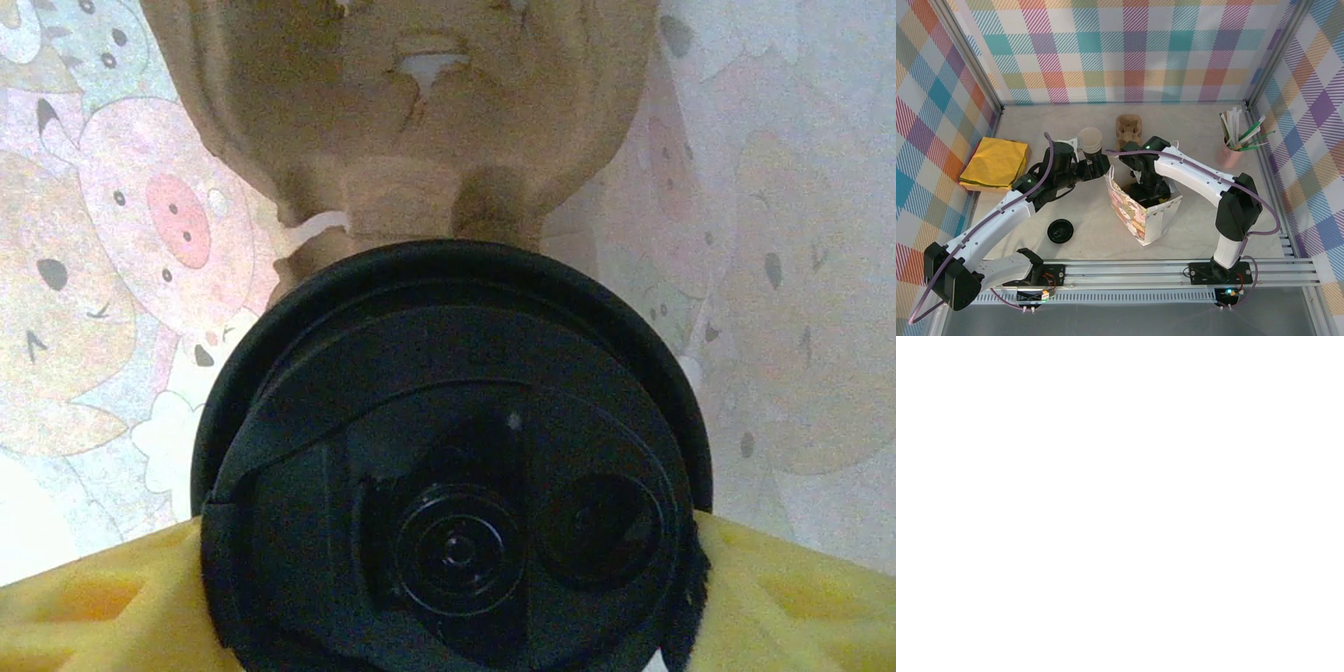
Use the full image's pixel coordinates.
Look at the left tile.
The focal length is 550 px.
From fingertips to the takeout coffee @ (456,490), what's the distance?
1.6 cm.
